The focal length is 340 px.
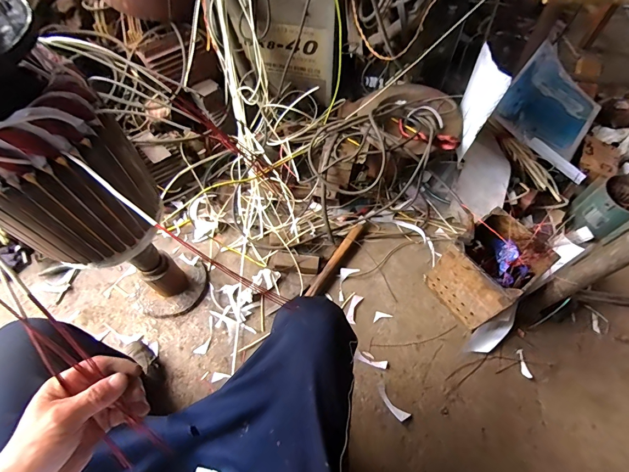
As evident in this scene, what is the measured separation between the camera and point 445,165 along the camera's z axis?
1180 millimetres

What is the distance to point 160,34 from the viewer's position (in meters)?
1.077

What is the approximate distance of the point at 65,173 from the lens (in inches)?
17.98

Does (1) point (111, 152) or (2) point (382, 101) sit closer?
(1) point (111, 152)

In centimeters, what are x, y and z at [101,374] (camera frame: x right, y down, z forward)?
(-21.7, 14.1, 34.2)

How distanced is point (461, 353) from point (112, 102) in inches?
52.03

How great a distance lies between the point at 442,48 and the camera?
1028mm

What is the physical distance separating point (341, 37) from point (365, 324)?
81.6 cm

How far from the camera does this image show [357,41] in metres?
0.977

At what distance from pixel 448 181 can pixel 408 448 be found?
0.821 m

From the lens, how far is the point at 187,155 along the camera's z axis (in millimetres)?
1093

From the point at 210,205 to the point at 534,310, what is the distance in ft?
3.229

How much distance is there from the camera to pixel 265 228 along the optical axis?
107.9 centimetres

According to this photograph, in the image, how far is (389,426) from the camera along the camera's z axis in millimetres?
820

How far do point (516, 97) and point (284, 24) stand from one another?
2.642ft

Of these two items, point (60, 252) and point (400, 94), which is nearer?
point (60, 252)

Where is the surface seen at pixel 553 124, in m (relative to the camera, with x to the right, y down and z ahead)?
(0.822, -0.384, 1.154)

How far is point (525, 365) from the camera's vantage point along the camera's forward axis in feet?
2.874

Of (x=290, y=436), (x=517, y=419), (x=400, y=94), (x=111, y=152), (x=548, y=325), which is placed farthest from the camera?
(x=400, y=94)

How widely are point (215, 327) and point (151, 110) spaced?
74.0cm

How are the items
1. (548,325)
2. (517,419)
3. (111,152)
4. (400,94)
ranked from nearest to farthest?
(111,152)
(517,419)
(548,325)
(400,94)

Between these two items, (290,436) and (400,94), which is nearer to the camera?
(290,436)

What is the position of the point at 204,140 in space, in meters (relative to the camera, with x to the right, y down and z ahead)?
(-0.383, -0.331, 1.167)
